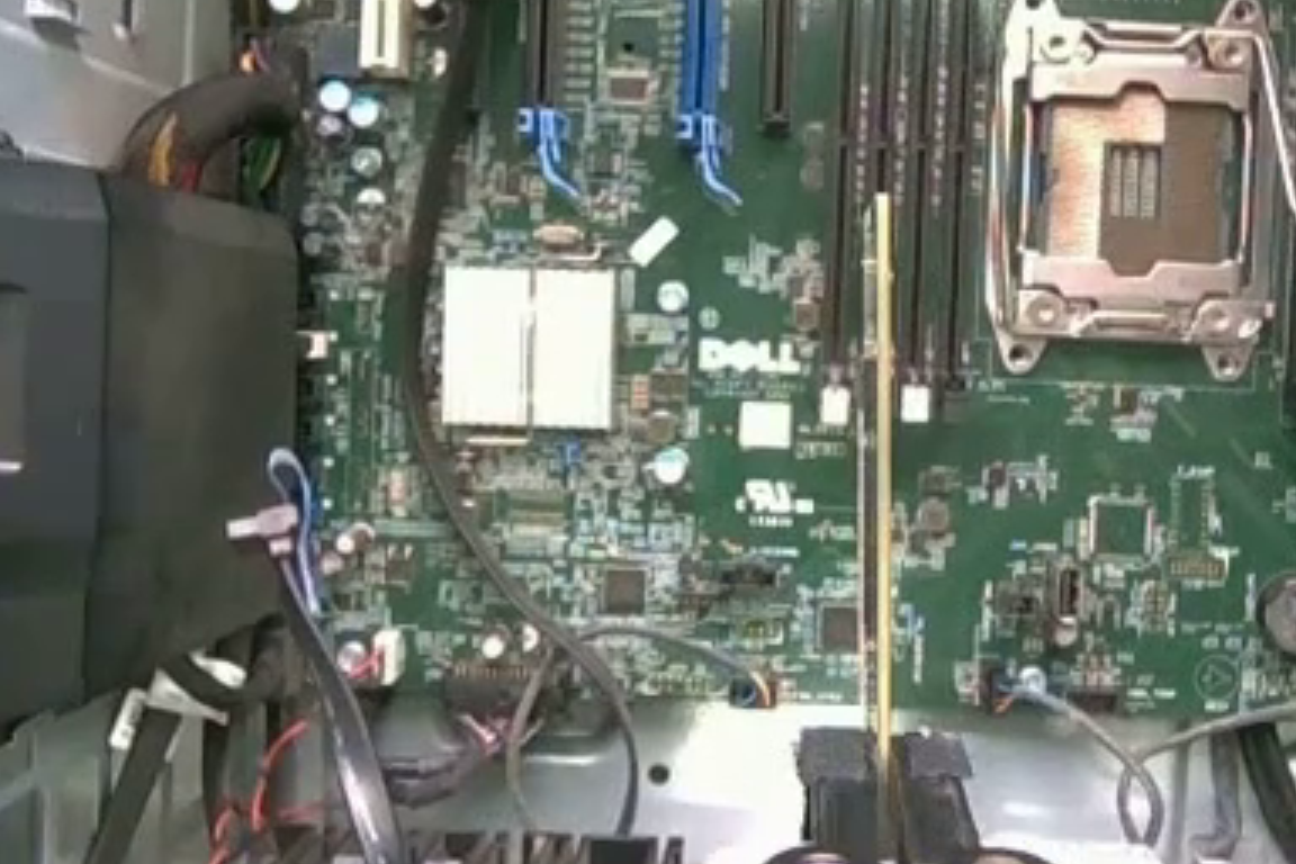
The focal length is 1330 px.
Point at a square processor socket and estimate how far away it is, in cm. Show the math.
Position in the image: (1128, 194)
Endpoints: (1127, 340), (1135, 26)
Size in the image = √((1135 − 1127)² + (340 − 26)²) = 314 px
Real size ≈ 8.3 cm
Depth = focal length × real size / size in the image = 1330 × 8.3 / 314 = 35.2 cm
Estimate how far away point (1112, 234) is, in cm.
35.2
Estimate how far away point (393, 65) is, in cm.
33.8
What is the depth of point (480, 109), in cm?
35.1
